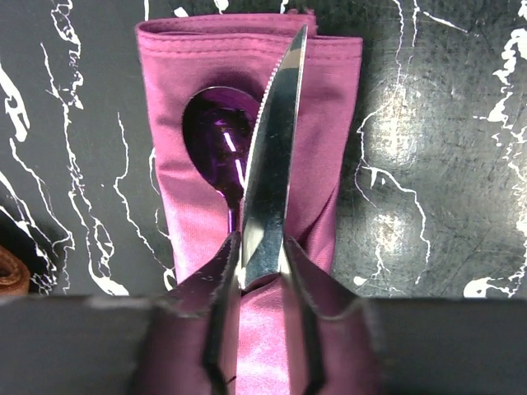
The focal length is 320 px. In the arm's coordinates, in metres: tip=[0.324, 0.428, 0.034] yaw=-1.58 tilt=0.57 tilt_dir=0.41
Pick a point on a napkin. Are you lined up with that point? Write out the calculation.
Napkin: at (193, 53)
Going straight down, the gripper lands at: (262, 243)
Error right in the picture ≈ -0.026 m
Error up in the picture ≈ 0.081 m
Picture right, in the arm's axes = (cos(yaw), sin(yaw)) = (cos(-1.58), sin(-1.58)) = (-0.009, -1.000)
Picture up, in the arm's axes = (-sin(yaw), cos(yaw)) = (1.000, -0.009)
Move = error right × picture right + error up × picture up = -0.026 × (-0.009, -1.000) + 0.081 × (1.000, -0.009) = (0.081, 0.025) m
New position = tip + move = (0.324, 0.428) + (0.081, 0.025) = (0.405, 0.453) m
Length of the move = √(0.081² + 0.025²) = 0.085 m
Lined up (within 0.02 m)? 0.085 ≥ 0.02, so no
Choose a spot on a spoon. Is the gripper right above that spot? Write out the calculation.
Spoon: at (220, 114)
Going straight down, the gripper lands at: (262, 243)
Error right in the picture ≈ -0.015 m
Error up in the picture ≈ 0.058 m
Picture right, in the arm's axes = (cos(yaw), sin(yaw)) = (cos(-1.58), sin(-1.58)) = (-0.009, -1.000)
Picture up, in the arm's axes = (-sin(yaw), cos(yaw)) = (1.000, -0.009)
Move = error right × picture right + error up × picture up = -0.015 × (-0.009, -1.000) + 0.058 × (1.000, -0.009) = (0.058, 0.014) m
New position = tip + move = (0.324, 0.428) + (0.058, 0.014) = (0.382, 0.442) m
Length of the move = √(0.058² + 0.014²) = 0.060 m
Lined up (within 0.02 m)? 0.060 ≥ 0.02, so no
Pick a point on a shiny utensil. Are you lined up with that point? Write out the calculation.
Shiny utensil: at (273, 136)
Going straight down, the gripper lands at: (262, 243)
Error right in the picture ≈ 0.010 m
Error up in the picture ≈ 0.052 m
Picture right, in the arm's axes = (cos(yaw), sin(yaw)) = (cos(-1.58), sin(-1.58)) = (-0.009, -1.000)
Picture up, in the arm's axes = (-sin(yaw), cos(yaw)) = (1.000, -0.009)
Move = error right × picture right + error up × picture up = 0.010 × (-0.009, -1.000) + 0.052 × (1.000, -0.009) = (0.052, -0.010) m
New position = tip + move = (0.324, 0.428) + (0.052, -0.010) = (0.376, 0.418) m
Length of the move = √(0.052² + (-0.010)²) = 0.053 m
Lined up (within 0.02 m)? 0.053 ≥ 0.02, so no
